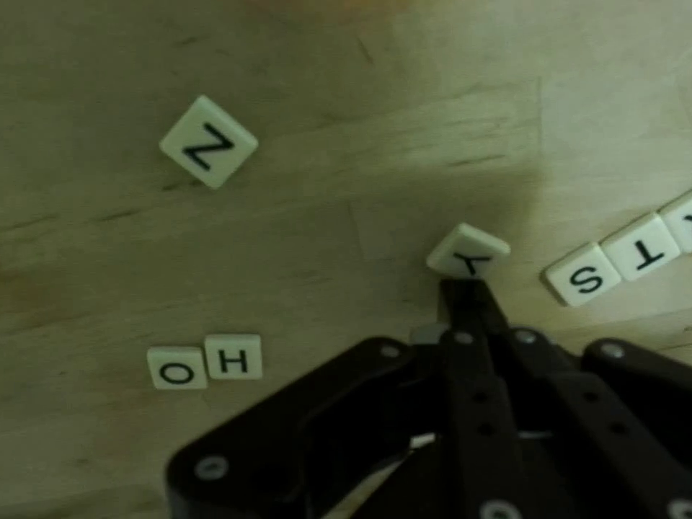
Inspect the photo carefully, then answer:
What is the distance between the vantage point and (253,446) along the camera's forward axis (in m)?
0.090

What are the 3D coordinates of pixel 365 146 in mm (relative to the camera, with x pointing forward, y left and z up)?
(144, -5, 31)

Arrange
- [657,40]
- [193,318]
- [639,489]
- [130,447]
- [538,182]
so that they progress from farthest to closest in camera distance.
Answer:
[130,447]
[193,318]
[538,182]
[657,40]
[639,489]

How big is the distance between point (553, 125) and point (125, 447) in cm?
19.8

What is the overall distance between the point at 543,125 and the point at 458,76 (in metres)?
0.028

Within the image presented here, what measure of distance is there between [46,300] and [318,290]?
0.284 feet

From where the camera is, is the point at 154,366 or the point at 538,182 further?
the point at 154,366

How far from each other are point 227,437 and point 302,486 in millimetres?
16

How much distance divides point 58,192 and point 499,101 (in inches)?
4.85

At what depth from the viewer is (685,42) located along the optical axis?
0.129 m

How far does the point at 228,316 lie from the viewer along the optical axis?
17.8cm

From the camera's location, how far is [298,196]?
0.153 m

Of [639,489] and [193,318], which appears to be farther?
[193,318]

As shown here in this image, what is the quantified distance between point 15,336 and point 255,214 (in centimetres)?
9.6

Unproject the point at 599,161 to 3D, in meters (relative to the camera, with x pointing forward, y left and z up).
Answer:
(0.148, -0.072, 0.028)

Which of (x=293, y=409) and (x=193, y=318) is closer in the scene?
(x=293, y=409)

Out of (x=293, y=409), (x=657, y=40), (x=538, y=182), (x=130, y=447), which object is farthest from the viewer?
(x=130, y=447)

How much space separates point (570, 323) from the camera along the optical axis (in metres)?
0.182

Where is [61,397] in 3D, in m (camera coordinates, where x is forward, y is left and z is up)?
(0.199, 0.105, -0.051)

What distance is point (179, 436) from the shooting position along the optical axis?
0.702 feet

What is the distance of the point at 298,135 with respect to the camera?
0.142 m

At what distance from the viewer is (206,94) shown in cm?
13.5

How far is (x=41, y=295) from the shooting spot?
0.172m
